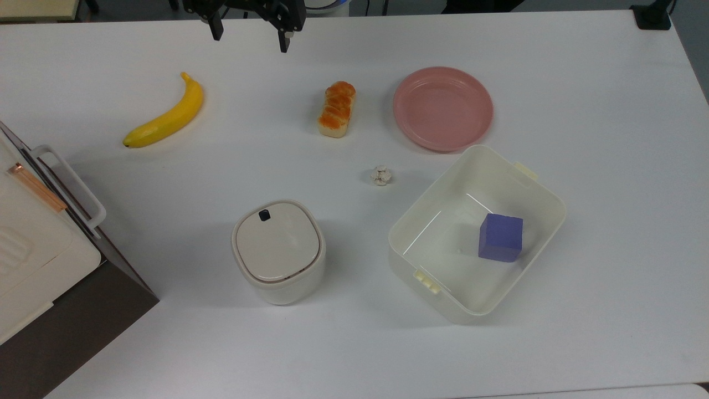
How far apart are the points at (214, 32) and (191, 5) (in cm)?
4.6
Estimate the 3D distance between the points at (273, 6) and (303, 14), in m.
0.037
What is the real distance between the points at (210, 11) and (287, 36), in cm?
9.9
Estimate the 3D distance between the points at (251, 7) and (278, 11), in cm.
4.1
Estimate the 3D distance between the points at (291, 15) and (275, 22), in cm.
2.7
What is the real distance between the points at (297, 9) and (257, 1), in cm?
4.7
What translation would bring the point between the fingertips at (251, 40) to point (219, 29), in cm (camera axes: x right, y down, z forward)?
-4.2, -1.3, -0.6
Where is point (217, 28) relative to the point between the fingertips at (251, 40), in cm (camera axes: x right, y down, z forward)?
-4.3, -1.2, -1.2
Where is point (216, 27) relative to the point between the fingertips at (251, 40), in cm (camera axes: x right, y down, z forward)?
-4.3, -1.2, -1.5
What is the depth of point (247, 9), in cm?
60.1
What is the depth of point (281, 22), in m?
0.608
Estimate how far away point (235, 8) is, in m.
0.605
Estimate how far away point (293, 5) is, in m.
0.579
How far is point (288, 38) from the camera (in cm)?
63.7
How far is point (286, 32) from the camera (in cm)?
62.8
